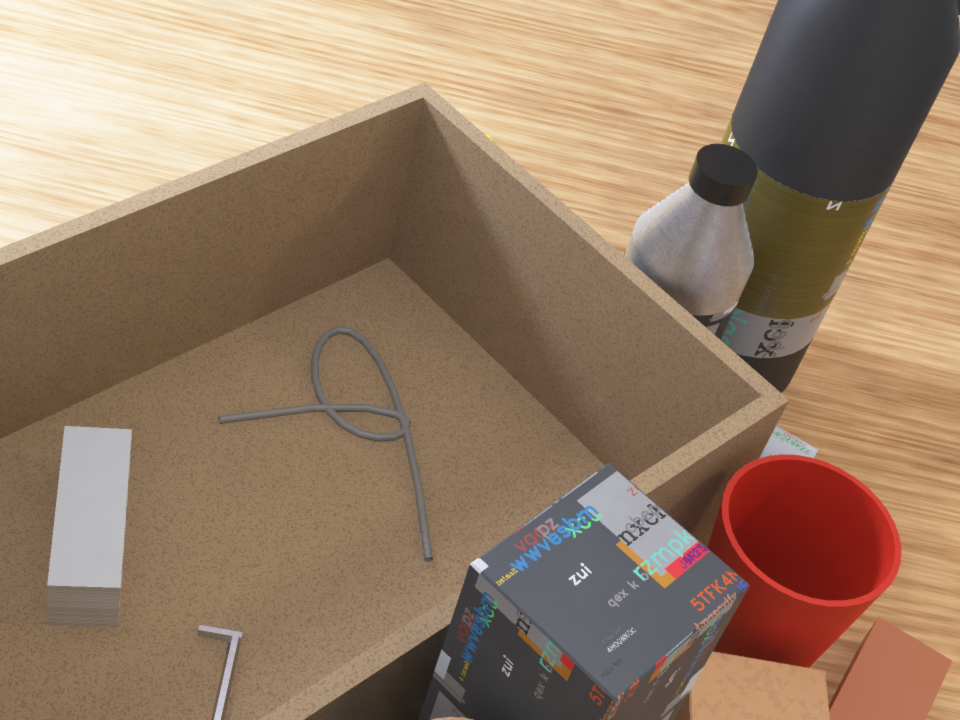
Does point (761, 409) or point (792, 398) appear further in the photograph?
point (792, 398)

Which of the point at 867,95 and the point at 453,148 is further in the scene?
the point at 453,148

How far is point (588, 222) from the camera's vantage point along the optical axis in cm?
95.6

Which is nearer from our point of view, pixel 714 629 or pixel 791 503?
pixel 714 629

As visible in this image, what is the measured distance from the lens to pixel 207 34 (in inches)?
39.67

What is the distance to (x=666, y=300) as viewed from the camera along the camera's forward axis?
74.4 cm

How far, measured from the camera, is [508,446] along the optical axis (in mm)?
818

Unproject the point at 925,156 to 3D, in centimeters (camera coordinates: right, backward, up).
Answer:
(30.6, -107.3, 14.0)

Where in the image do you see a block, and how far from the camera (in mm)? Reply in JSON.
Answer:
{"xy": [89, 528], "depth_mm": 696}

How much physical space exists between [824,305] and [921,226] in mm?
220

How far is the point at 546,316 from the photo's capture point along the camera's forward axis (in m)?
0.809

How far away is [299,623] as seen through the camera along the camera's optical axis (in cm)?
72.1

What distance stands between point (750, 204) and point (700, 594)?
1.003 ft

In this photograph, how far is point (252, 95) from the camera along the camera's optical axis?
97.5 centimetres

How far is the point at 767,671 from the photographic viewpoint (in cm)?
67.6

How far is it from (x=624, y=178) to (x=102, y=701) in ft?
1.590

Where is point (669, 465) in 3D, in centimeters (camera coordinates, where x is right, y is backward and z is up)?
(8.2, -67.3, -4.6)
